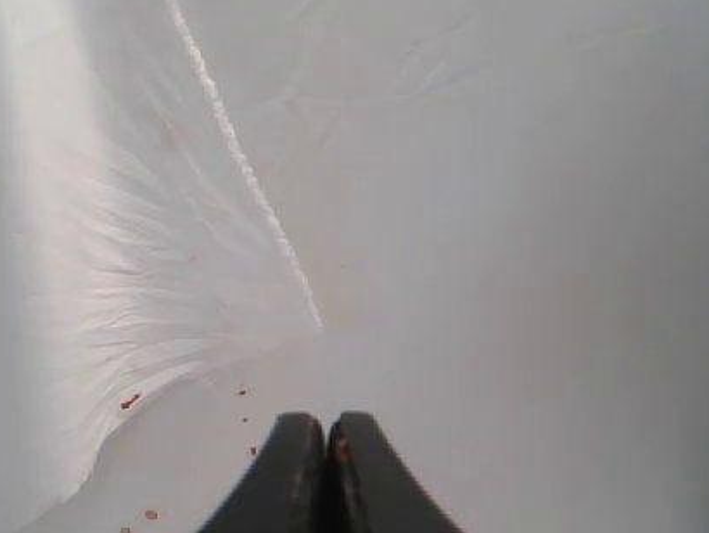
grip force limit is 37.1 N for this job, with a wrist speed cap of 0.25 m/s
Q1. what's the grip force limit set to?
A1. 37.1 N

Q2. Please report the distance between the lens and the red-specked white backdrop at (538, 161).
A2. 570 millimetres.

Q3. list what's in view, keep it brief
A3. pale wrinkled sheet, bumpy white line, small red specks, dark gripper fingers

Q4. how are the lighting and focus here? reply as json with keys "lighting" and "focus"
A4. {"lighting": "soft and greyish, darker toward the right edge", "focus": "a bit soft, gripper fingers blurry"}

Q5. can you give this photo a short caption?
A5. dark gripper fingers point toward a pale, wrinkled sheet-like surface dotted with a few red specks.

